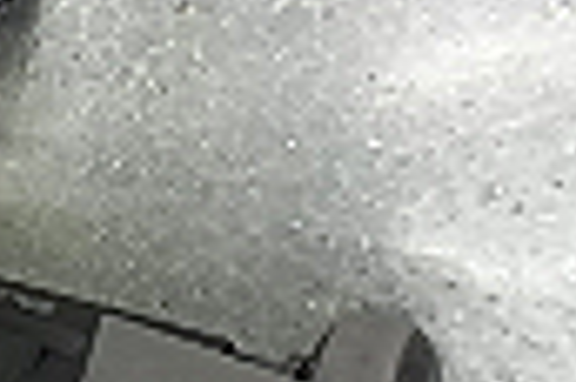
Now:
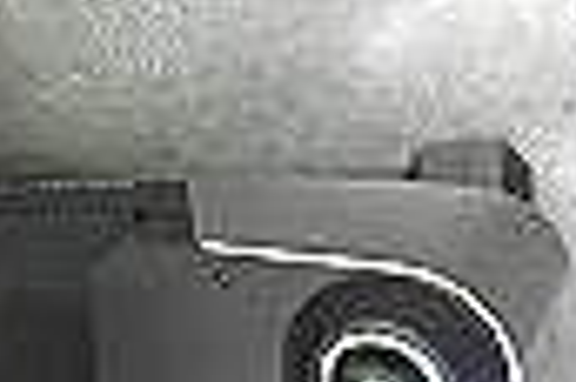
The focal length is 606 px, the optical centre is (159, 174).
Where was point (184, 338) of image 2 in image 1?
out of view
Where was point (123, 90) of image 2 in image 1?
[85, 178]
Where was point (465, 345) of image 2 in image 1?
out of view
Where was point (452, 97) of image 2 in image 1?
[384, 261]
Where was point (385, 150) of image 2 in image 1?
[316, 296]
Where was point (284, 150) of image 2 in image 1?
[224, 273]
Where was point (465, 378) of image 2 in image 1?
out of view
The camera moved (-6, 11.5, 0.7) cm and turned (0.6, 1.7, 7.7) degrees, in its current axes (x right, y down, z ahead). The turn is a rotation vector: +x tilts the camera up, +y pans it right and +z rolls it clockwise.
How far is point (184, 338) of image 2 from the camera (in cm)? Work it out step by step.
Match in image 1: out of view, so can't triangulate
Estimated depth: about 33.6 cm
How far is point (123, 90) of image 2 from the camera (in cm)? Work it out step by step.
Match in image 1: (85, 178)
Lens distortion: small
Corrected for the turn = (85, 178) rotated by (-0.6, -1.7, -7.7) degrees = (68, 195)
Disparity in y = 195 - 90 = 105 px
Pixels from centre = 195 - 174 = 21 px
Depth = (focal length * move down - pixels from centre * move ahead) / disparity = (606 * 11.5 - 21 * 0.7) / 105 = (6969 - 14.7) / 105 = 6954.3 / 105 = 66.2 cm
